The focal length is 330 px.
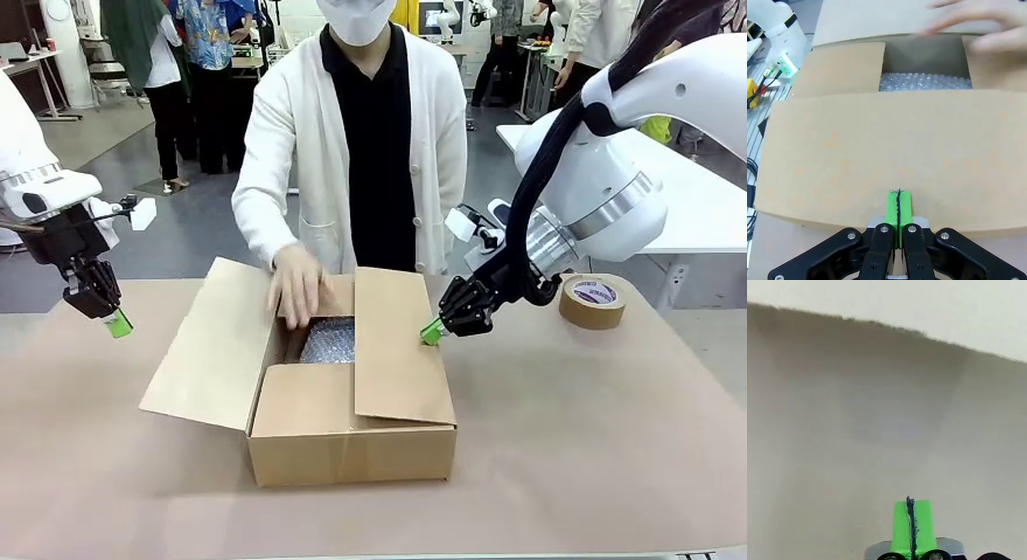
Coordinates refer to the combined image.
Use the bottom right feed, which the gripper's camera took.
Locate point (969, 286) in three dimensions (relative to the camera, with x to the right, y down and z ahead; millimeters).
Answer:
(41, -68, 154)

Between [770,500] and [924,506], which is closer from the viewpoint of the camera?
[924,506]

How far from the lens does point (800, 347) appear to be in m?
0.271

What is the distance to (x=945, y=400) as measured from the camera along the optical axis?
0.297m

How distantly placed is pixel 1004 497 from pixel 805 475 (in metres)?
0.197

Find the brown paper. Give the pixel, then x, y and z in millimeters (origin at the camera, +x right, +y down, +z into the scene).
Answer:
(774,432), at (-96, 11, 273)

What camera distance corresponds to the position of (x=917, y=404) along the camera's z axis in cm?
29.3

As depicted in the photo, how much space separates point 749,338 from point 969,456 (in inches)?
8.92

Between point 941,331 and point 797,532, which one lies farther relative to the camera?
point 797,532

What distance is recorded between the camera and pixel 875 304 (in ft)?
0.454

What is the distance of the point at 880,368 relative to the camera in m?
0.284

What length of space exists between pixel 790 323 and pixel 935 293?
16.1 centimetres

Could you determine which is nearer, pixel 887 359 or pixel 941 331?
pixel 941 331

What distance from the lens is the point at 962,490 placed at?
308 millimetres

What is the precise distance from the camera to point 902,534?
0.404 feet

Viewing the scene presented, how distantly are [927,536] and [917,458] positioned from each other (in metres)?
0.178

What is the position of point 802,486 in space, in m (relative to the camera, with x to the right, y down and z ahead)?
(-0.075, 0.059, 0.281)

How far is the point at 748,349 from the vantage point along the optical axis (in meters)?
0.263
